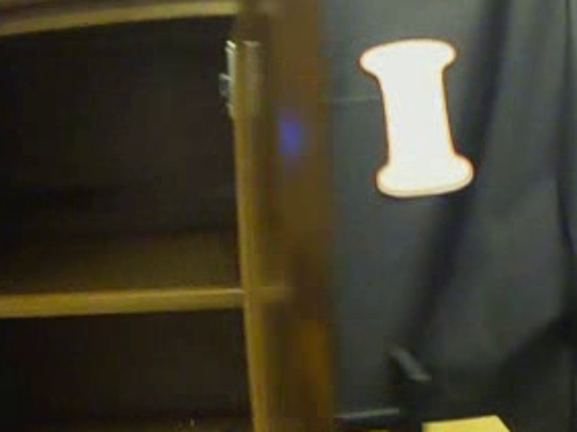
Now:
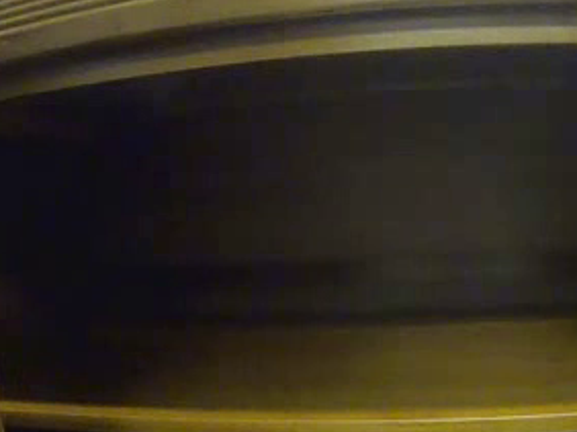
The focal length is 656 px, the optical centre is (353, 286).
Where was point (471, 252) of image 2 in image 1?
[155, 181]
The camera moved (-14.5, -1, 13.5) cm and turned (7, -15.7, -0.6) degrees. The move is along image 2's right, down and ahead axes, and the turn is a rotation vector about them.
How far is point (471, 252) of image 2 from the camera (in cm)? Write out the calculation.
In image 1: (155, 181)
Lens distortion: too large to triangulate
Depth by eye ≈ 67.7 cm
